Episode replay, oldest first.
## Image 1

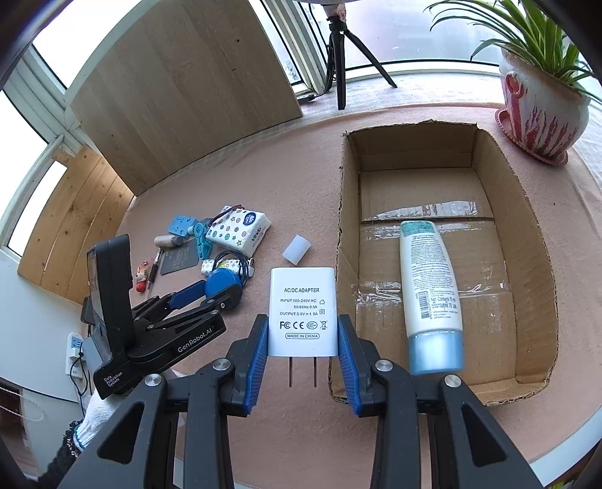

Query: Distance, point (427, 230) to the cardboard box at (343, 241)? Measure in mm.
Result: 85 millimeters
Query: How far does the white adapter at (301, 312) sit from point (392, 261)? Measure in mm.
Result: 137 millimeters
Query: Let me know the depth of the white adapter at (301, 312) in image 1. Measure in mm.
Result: 108 millimeters
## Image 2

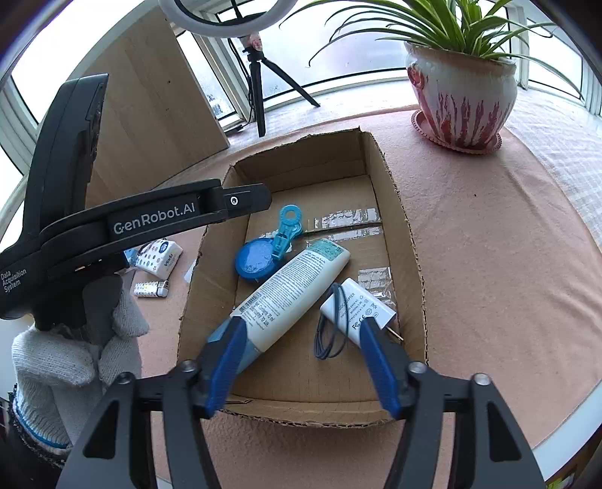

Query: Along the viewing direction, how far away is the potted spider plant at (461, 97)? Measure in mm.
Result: 164 millimeters
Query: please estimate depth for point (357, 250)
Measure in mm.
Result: 217 millimeters
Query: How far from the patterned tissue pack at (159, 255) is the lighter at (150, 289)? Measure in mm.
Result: 51 millimeters
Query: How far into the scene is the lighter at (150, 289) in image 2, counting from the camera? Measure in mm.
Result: 280 millimeters
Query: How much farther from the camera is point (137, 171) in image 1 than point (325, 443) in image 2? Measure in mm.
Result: 353 millimeters
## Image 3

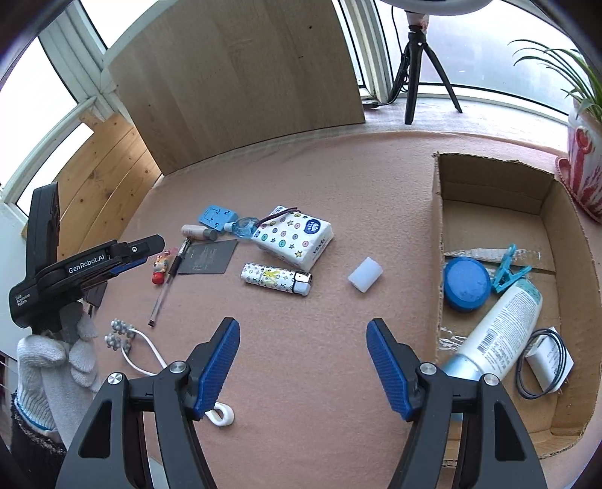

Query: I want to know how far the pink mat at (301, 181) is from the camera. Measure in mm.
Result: 321 millimeters
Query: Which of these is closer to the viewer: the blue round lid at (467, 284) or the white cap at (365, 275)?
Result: The blue round lid
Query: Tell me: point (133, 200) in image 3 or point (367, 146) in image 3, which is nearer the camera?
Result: Point (367, 146) in image 3
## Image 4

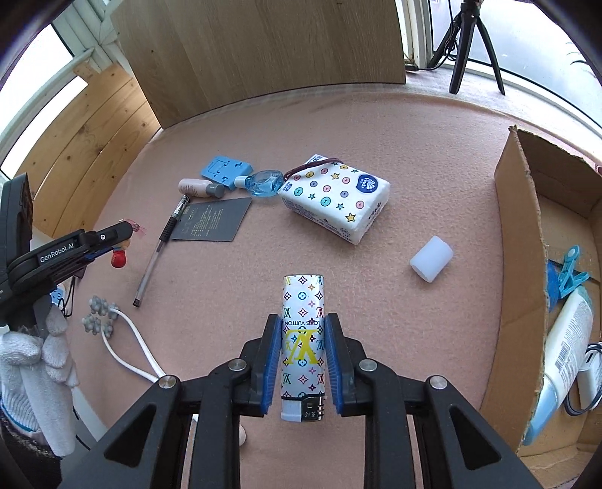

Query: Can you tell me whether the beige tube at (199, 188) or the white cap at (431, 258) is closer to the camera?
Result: The white cap
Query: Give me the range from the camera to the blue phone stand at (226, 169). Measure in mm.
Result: 251 millimeters
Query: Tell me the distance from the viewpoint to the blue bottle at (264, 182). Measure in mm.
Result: 210 millimeters
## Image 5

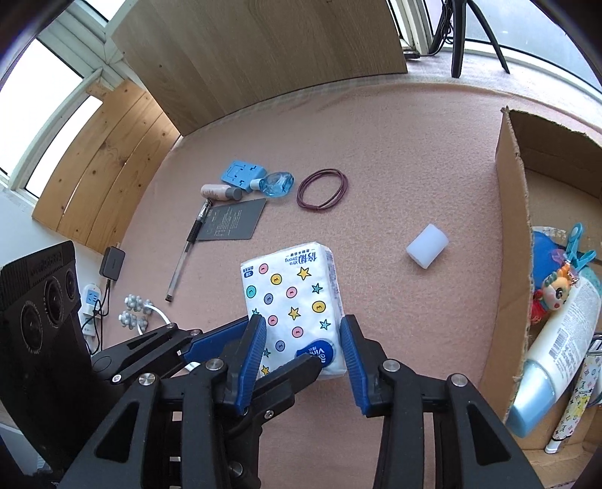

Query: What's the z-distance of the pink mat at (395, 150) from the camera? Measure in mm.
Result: 205 millimeters
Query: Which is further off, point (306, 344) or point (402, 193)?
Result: Point (402, 193)
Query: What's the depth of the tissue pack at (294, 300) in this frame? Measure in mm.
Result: 116 millimeters
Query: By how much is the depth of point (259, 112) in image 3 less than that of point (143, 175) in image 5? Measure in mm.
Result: 74 millimeters
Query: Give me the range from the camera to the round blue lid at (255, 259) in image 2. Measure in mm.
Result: 229 millimeters
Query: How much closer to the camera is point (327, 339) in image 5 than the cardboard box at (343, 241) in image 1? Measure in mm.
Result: 70 millimeters
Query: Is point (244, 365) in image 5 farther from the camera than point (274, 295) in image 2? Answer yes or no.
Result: No
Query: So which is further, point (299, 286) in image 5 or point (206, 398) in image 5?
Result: Point (299, 286) in image 5
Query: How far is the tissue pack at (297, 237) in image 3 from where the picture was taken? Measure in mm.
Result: 233 millimeters
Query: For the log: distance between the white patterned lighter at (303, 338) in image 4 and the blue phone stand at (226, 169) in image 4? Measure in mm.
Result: 225 millimeters
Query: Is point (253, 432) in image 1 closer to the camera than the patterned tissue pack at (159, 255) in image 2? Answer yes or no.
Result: Yes
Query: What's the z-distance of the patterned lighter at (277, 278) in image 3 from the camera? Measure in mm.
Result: 237 millimeters
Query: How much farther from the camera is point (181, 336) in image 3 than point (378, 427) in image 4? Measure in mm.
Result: 204 millimeters
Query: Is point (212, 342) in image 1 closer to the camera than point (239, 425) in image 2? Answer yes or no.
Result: No
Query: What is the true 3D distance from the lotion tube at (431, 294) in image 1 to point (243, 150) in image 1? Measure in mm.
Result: 404 millimeters
